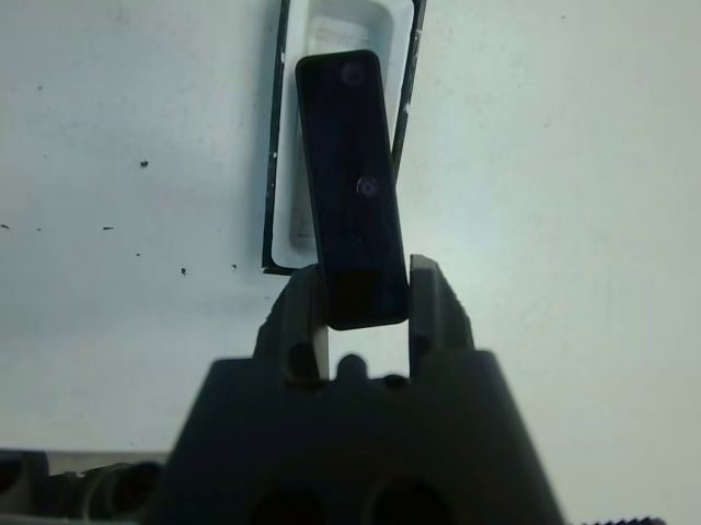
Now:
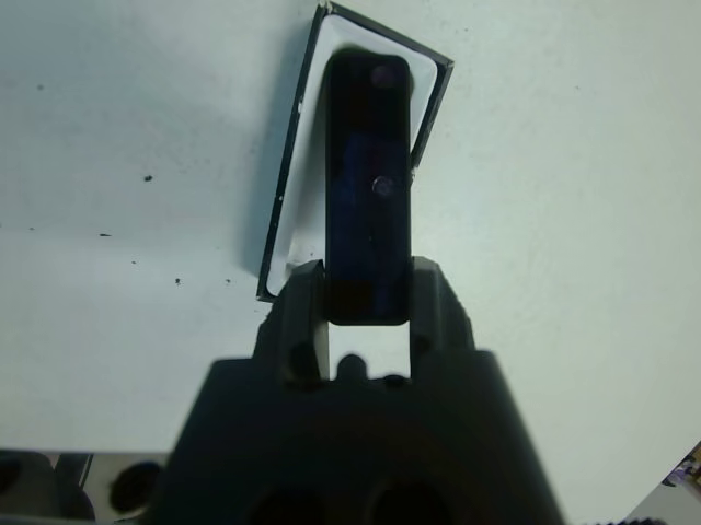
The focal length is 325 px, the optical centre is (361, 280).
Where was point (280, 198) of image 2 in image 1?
[273, 173]
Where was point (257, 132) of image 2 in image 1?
[244, 104]
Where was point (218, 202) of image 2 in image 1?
[214, 182]
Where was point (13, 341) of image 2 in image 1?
[24, 355]
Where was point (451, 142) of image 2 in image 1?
[442, 91]
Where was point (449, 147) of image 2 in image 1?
[441, 96]
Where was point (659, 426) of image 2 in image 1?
out of view
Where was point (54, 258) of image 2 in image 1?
[59, 259]
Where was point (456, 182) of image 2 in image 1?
[455, 132]
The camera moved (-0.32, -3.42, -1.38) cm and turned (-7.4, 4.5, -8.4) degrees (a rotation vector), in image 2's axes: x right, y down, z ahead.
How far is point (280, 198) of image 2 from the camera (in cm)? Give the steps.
In image 1: (273, 173)
Lens distortion: small
Corrected for the turn = (273, 173) rotated by (7.4, -4.5, 8.4) degrees = (260, 106)
Disparity in y = 106 - 198 = -92 px
Pixels from centre = 106 - 280 = -174 px
Depth = (focal length * move down - pixels from centre * move ahead) / disparity = (325 * (-3.42) - (-174) * (-1.38)) / (-92) = (-1111.5 - 240.12) / (-92) = -1351.62 / (-92) = 14.7 cm
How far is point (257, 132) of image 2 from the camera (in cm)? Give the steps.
In image 1: (244, 104)
Lens distortion: small
Corrected for the turn = (244, 104) rotated by (7.4, -4.5, 8.4) degrees = (236, 19)
Disparity in y = 19 - 132 = -113 px
Pixels from centre = 19 - 280 = -261 px
Depth = (focal length * move down - pixels from centre * move ahead) / disparity = (325 * (-3.42) - (-261) * (-1.38)) / (-113) = (-1111.5 - 360.18) / (-113) = -1471.68 / (-113) = 13.0 cm
